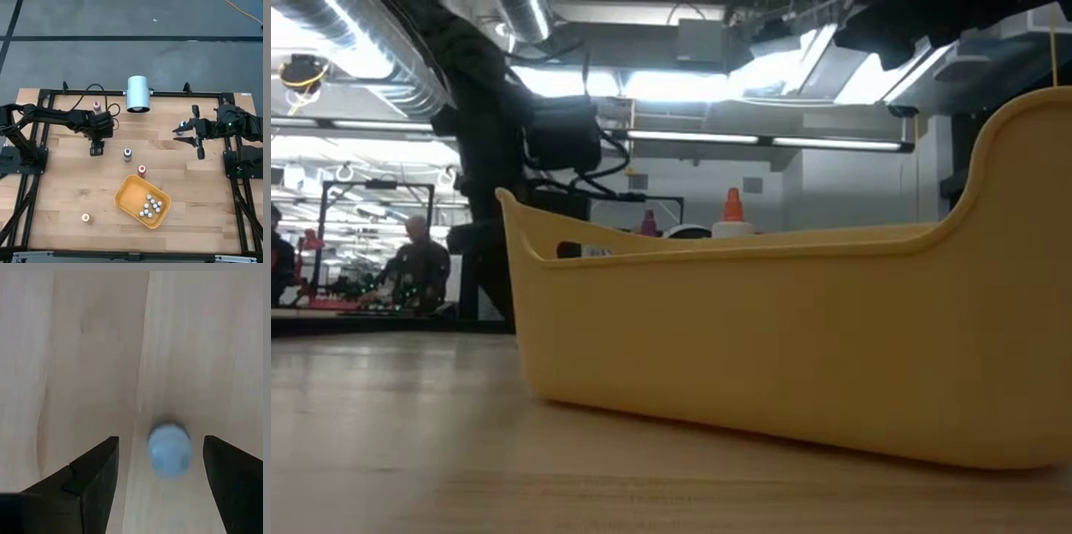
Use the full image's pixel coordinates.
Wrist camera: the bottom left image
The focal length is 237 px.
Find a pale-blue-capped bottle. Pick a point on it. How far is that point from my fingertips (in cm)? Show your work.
Where the fingertips would meet: pixel (164, 446), depth: about 11.0 cm
Pale-blue-capped bottle: pixel (168, 448), depth: about 9.1 cm
Ahead = object depth - fingertip depth = 9.1 - 11.0 = -1.9 cm
Right of the fingertips: about 0.0 cm
Down from the fingertips: about -0.2 cm
Total distance = sqrt(ahead^2 + right^2 + down^2) = sqrt((-1.9)^2 + 0.0^2 + (-0.2)^2) = 1.9 cm
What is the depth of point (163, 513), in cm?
13.1
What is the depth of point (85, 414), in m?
0.129
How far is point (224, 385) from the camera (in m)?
0.123
